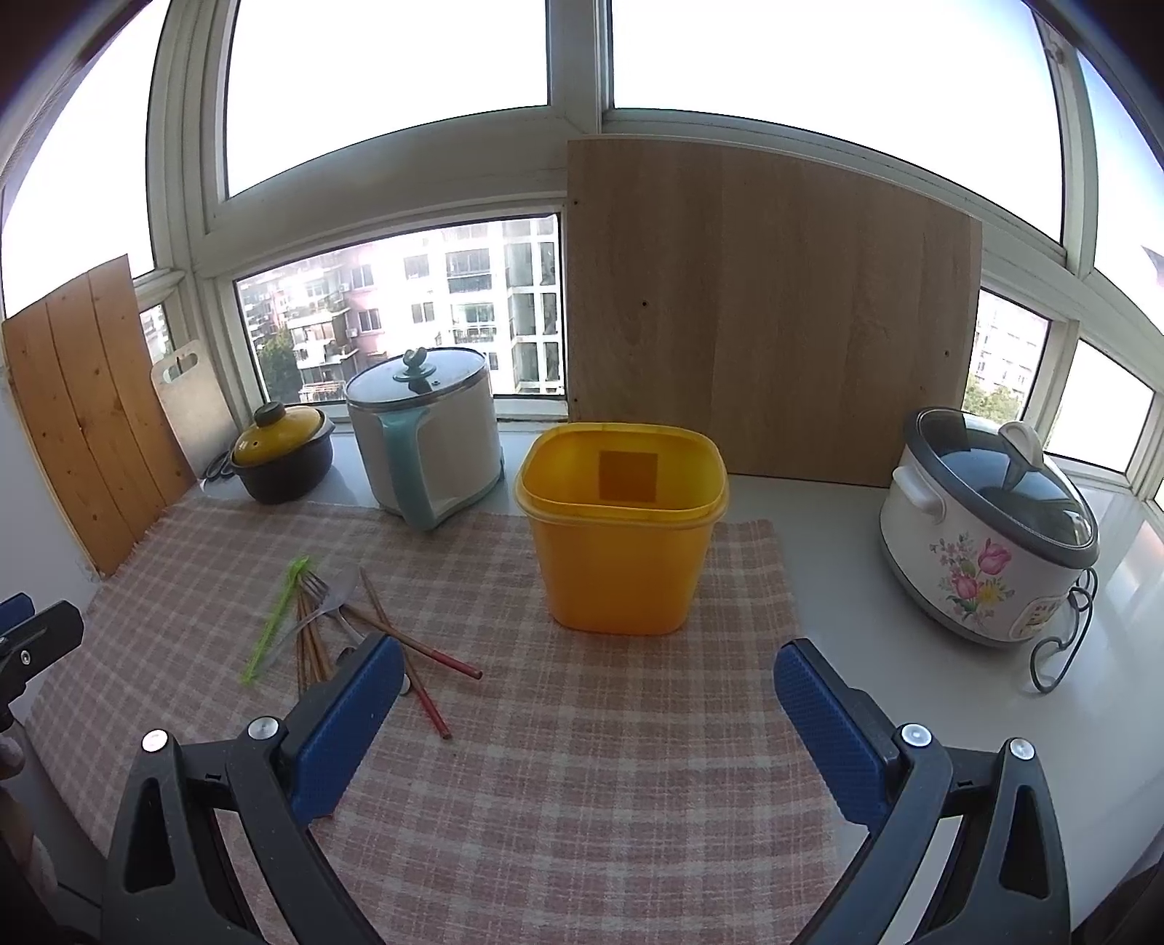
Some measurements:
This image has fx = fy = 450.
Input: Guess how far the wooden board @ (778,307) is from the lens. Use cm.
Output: I'd estimate 44.7 cm.
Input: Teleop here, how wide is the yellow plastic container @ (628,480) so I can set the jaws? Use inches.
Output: Somewhere near 4.7 in.
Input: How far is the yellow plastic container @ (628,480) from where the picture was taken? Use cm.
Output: Looks like 38.5 cm.
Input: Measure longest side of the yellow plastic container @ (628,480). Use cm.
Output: 17.1 cm.
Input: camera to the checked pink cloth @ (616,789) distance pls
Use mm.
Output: Looks like 259 mm.
